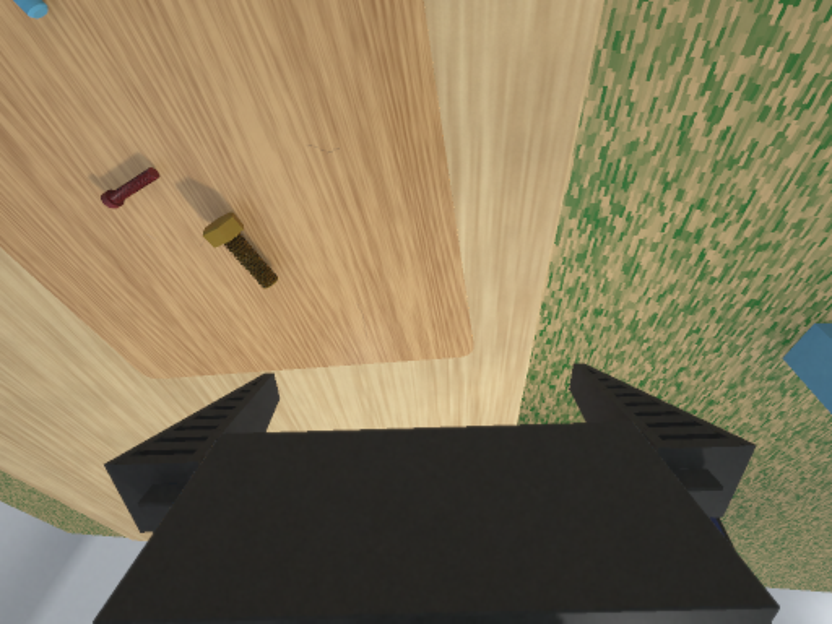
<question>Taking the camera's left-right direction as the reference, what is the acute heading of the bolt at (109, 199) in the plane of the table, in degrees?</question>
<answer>26°</answer>
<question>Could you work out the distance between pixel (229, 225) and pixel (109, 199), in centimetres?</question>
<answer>6.7 cm</answer>
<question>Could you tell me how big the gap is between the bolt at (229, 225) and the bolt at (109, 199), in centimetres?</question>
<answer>3.1 cm</answer>
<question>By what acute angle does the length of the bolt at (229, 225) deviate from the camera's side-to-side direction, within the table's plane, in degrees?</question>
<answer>65°</answer>
